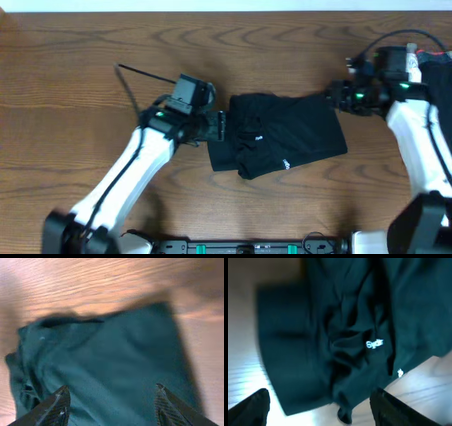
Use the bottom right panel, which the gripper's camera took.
Please give the horizontal and the vertical move that line up the jaws with the crumpled black shirt seen at (x=357, y=328). [mm]
About 49 millimeters to the right and 0 millimeters up.
Ignoring left-right and up-down, how far ahead of the fingers along the tool axis is the small white label seen at (x=374, y=344) (mm)?
Close to 118 millimeters.
Report the distance the crumpled black shirt seen at (x=357, y=328) lies ahead of the fingertips along the gripper's heading. [mm]
Something like 118 millimeters.
what sideways move puts the gripper in line with the small white label seen at (x=374, y=344) (mm)?
About 76 millimeters to the right, I think.
